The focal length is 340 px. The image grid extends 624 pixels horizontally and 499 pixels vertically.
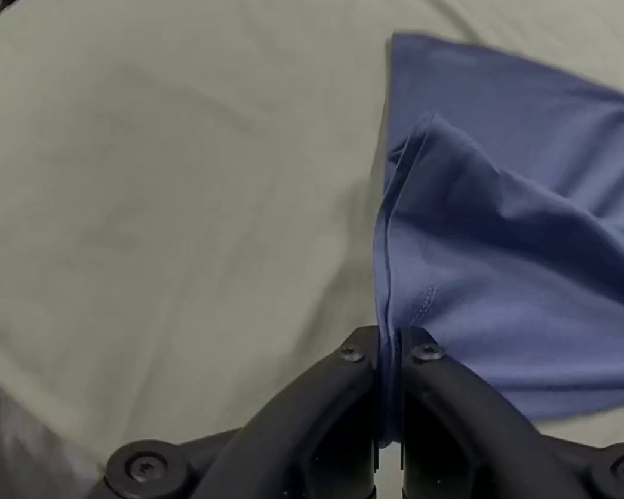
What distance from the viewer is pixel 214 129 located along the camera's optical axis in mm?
215

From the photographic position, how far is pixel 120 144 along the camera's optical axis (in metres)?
0.215

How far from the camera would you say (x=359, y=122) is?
212mm

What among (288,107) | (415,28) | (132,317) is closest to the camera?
(132,317)

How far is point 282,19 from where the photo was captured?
10.67 inches

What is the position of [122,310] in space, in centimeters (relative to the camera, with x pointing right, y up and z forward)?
(-10.5, -3.6, 17.1)

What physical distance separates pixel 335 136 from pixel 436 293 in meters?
0.118

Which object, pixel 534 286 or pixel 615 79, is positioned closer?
pixel 534 286

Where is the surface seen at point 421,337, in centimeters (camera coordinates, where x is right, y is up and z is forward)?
(3.2, -2.8, 9.8)

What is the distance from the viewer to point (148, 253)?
0.600 feet

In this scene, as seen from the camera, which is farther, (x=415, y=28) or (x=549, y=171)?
(x=415, y=28)

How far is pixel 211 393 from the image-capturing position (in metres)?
0.154

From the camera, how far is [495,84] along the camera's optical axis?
0.712 ft

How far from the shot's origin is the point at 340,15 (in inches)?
10.68

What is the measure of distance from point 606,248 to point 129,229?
276mm

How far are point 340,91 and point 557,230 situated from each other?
0.568 feet

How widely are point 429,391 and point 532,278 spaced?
0.118m

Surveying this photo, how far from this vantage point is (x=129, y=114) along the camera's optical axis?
0.228m

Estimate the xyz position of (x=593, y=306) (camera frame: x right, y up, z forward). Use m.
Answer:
(0.154, -0.041, 0.145)

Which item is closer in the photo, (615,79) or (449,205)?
(449,205)

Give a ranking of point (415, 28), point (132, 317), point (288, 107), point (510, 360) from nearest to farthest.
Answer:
point (510, 360) → point (132, 317) → point (288, 107) → point (415, 28)

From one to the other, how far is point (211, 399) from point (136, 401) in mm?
42

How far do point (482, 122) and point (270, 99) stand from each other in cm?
15.2
